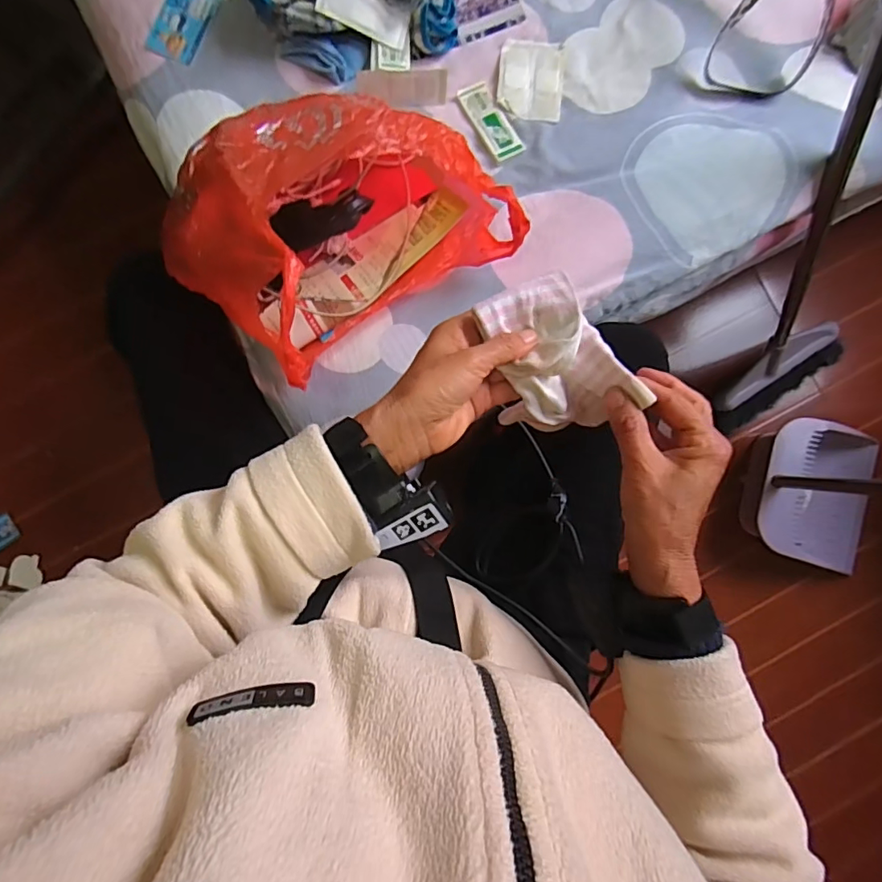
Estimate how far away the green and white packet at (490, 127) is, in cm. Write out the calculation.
Edge pixels: (467, 87), (512, 158)
Real span ≈ 8.7 cm
Apparent span = √((512 − 467)² + (158 − 87)²) = 84 px
Focal length ≈ 510 px
Distance = focal length × real span ÷ apparent span = 510 × 8.7 ÷ 84 = 52.8 cm
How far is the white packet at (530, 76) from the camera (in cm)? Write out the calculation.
Edge pixels: (529, 40), (529, 121)
Real span ≈ 8.5 cm
Apparent span = 121 − 40 = 81 px
Distance = focal length × real span ÷ apparent span = 510 × 8.5 ÷ 81 = 53.5 cm
